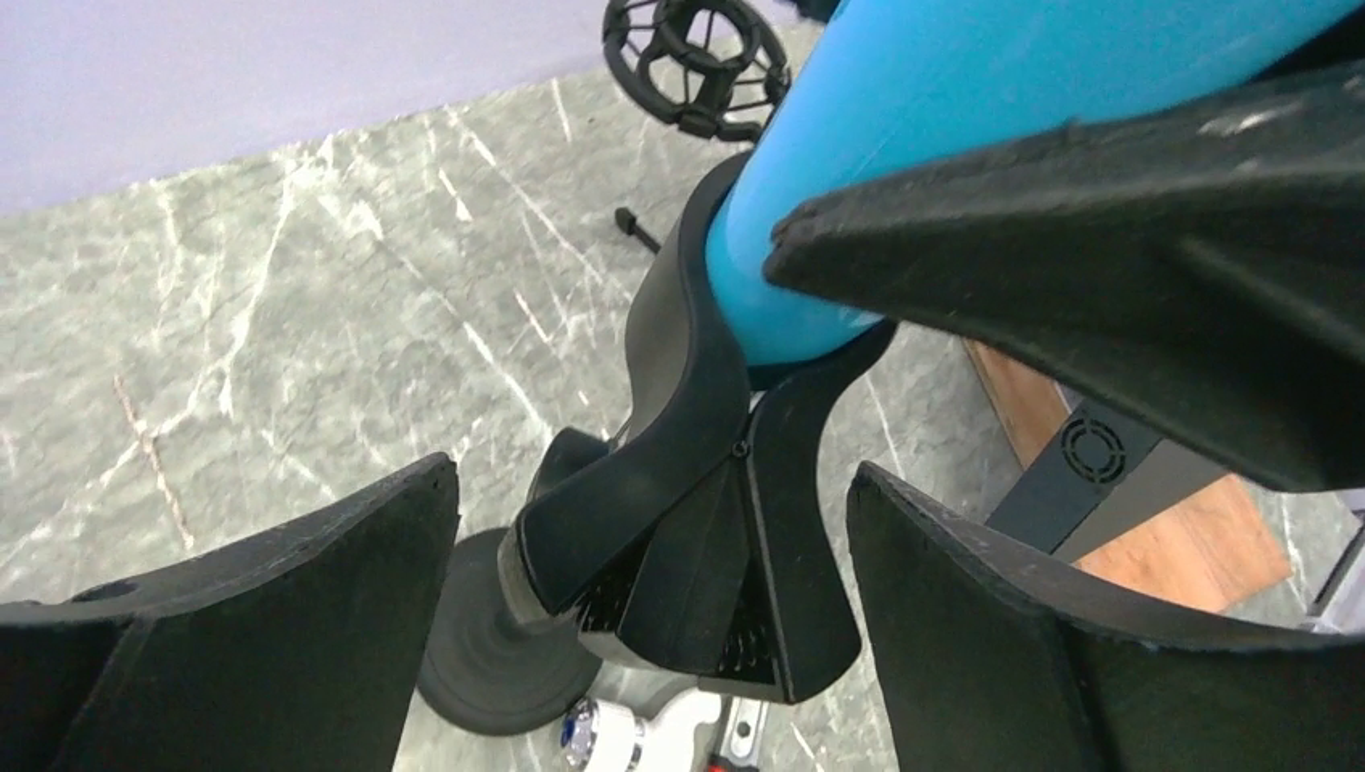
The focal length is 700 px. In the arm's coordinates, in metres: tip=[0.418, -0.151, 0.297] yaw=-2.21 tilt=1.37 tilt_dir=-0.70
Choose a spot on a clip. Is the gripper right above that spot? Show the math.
Clip: at (709, 515)
Going straight down, the gripper lands at: (652, 471)
Error right in the picture: about 0.000 m
Error up in the picture: about -0.020 m
Picture right, in the arm's axes = (cos(yaw), sin(yaw)) = (cos(-2.21), sin(-2.21)) = (-0.597, -0.803)
Picture up, in the arm's axes = (-sin(yaw), cos(yaw)) = (0.803, -0.597)
Move = error right * picture right + error up * picture up = 0.000 * (-0.597, -0.803) + (-0.020) * (0.803, -0.597) = (-0.016, 0.012) m
Target = tip + move = (0.418, -0.151) + (-0.016, 0.012) = (0.402, -0.139) m
Length of the move = sqrt((-0.016)^2 + 0.012^2) = 0.02000 m
Lined up (within 0.02 m)? 0.02000 >= 0.02, so no
